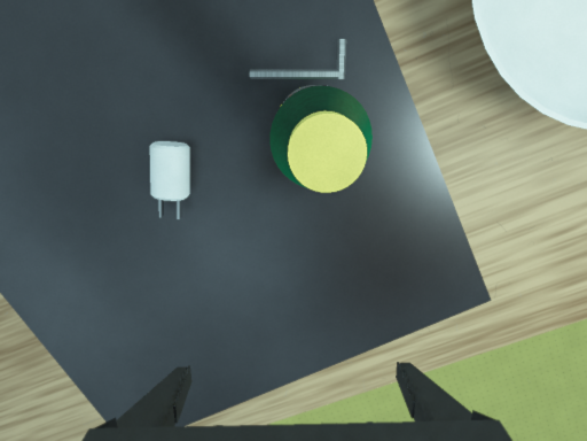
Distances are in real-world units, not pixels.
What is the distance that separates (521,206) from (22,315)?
39.8cm

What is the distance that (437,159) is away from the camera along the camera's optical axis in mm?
289

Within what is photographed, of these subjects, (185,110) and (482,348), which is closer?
(185,110)

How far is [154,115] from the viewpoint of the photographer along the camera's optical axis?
0.280 meters

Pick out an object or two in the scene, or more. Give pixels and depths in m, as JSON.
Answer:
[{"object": "bottle", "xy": [321, 138], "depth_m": 0.153}, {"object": "hex key", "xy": [307, 74], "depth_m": 0.266}, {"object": "plug", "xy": [170, 172], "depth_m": 0.269}]

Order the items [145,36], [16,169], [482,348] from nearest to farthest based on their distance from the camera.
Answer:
[145,36] → [16,169] → [482,348]

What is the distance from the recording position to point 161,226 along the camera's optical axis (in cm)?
30.6

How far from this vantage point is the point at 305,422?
1.542 metres

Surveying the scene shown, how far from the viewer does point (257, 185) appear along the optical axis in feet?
0.969

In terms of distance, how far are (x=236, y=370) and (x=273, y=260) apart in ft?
0.352

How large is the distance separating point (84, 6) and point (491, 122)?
278 mm

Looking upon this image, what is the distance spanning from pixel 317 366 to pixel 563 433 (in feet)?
5.635

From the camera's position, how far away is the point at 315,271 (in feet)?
1.040

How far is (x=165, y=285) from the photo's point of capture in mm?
322

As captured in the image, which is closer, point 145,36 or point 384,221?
point 145,36

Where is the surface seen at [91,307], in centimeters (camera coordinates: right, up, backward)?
(-16.3, -7.0, -32.8)

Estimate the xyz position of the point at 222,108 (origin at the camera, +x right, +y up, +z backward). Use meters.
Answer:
(-0.048, 0.076, -0.278)

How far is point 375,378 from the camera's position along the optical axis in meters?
0.349
